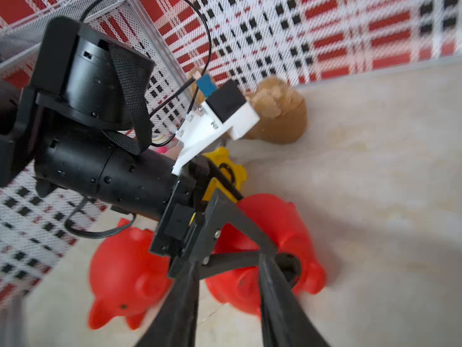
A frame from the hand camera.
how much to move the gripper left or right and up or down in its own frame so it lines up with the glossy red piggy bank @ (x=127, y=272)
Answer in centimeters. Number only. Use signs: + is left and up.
[13, -15]
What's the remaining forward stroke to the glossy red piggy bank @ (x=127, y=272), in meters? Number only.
0.11
